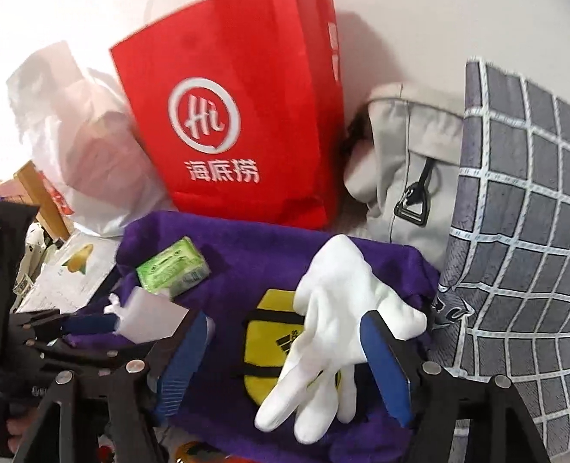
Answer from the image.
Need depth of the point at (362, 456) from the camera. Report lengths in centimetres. It's roughly 11.2 cm from the lens.
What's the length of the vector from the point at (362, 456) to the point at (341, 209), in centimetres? They're about 27.5 cm apart.
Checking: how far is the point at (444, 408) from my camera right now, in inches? The camera is 1.9 in from the point at (444, 408).
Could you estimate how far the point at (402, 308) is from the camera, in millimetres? The camera is 162 mm from the point at (402, 308).
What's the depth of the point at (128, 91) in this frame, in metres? The camera is 0.240 m from the point at (128, 91).
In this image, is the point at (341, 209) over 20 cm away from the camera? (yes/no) yes
